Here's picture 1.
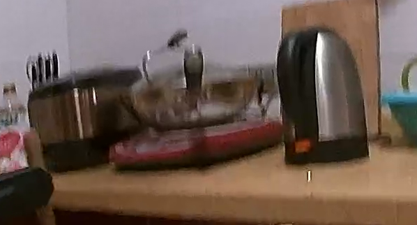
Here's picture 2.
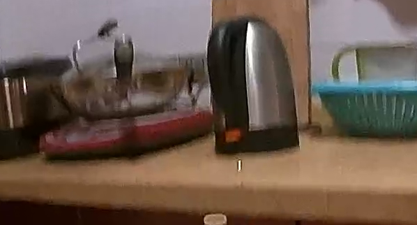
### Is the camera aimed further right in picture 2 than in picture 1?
Yes.

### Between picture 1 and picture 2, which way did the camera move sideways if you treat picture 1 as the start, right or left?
Right.

